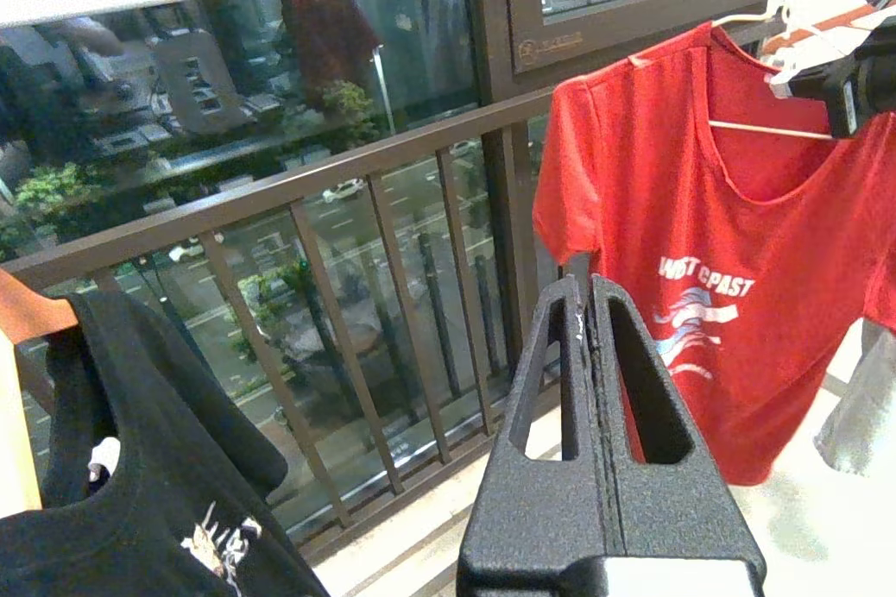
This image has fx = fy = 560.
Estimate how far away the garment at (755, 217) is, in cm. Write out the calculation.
Actual span ≈ 41.7 cm
Edges: (610, 65), (854, 322)
Span in the image = √((854 - 610)² + (322 - 65)²) = 354 px
Distance = focal length · actual span / span in the image = 560 · 41.7 / 354 = 66.0 cm
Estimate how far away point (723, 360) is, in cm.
76.1
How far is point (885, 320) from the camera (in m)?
0.650
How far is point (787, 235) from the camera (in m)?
0.653
